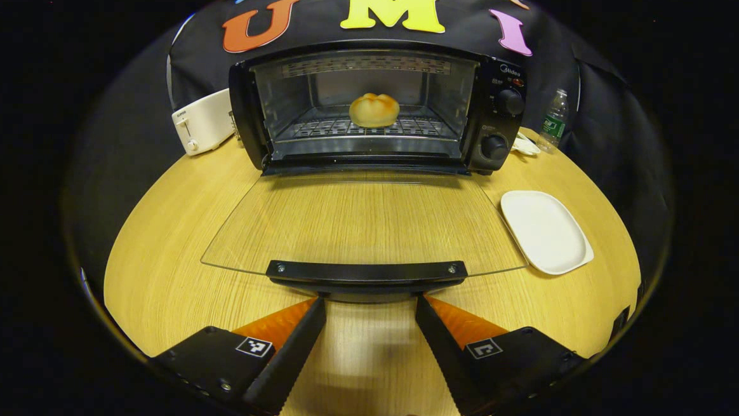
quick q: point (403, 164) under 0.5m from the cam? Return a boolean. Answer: true
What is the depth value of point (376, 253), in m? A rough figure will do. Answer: Looks like 0.17m.
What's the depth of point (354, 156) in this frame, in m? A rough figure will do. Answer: Roughly 0.23m from the viewpoint.
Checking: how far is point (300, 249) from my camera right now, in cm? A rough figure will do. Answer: It's 17cm away.
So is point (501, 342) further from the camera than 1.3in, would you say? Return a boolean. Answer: true
